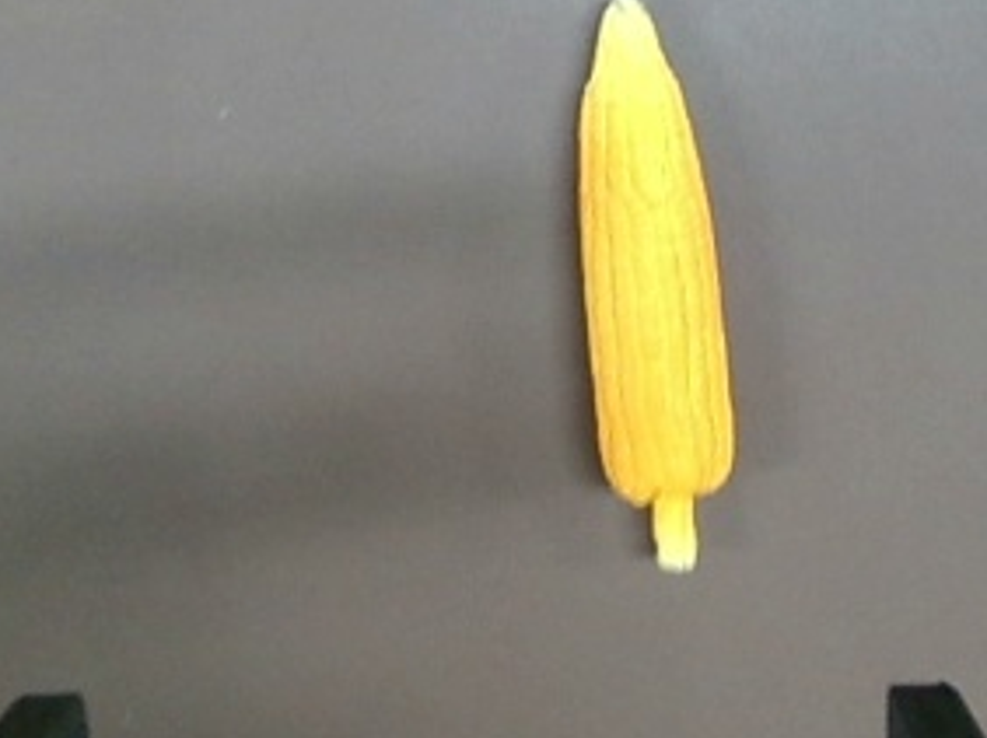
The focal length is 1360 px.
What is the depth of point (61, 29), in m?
0.494
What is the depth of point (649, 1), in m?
0.497
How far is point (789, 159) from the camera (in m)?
0.505
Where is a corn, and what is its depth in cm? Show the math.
Position in the image: (649, 222)
Endpoints: (587, 289), (716, 277)
Apparent size = √((716 - 587)² + (289 - 277)²) = 130 px
Physical size ≈ 4.6 cm
Depth = focal length · physical size / apparent size = 1360 · 4.6 / 130 = 48.1 cm
